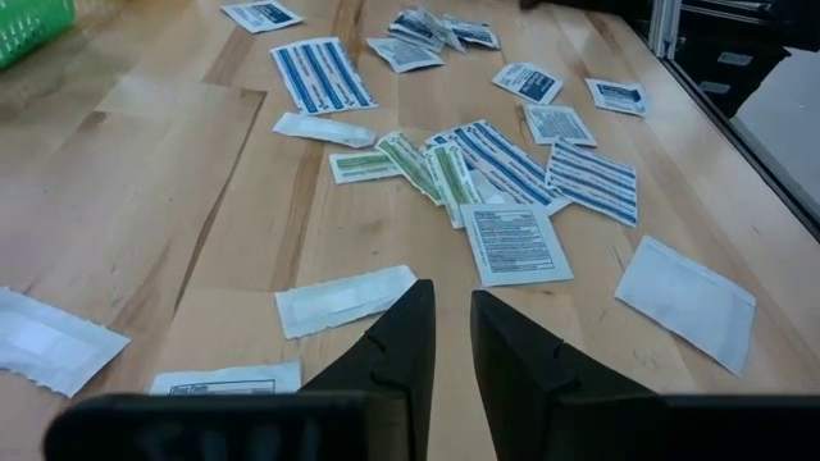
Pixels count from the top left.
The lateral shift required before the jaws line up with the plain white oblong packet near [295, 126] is 3.3 inches left.
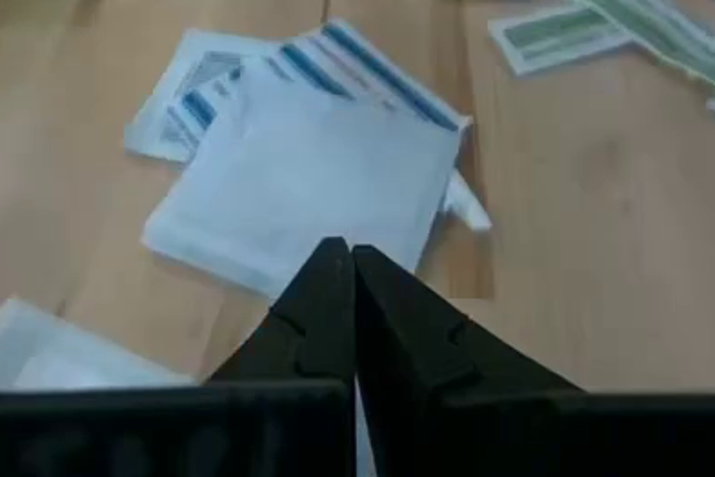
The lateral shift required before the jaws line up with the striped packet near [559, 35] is 2.6 inches right.
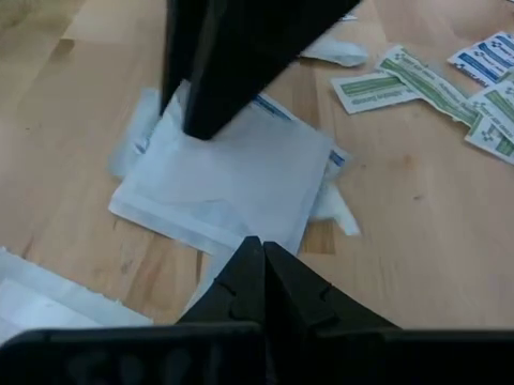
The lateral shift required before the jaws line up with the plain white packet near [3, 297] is 3.1 inches left.
